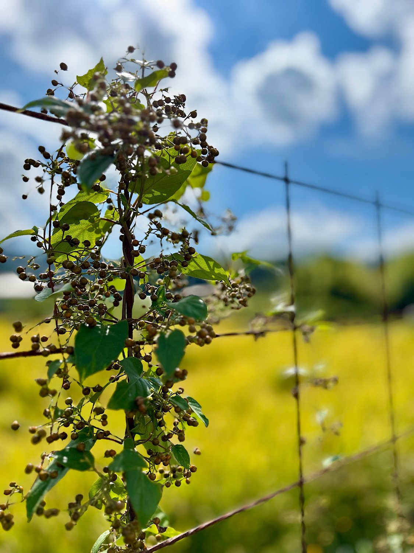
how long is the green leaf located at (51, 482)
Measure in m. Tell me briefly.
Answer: The real-world length of the green leaf located at (51, 482) comes to approximately 0.066 m.
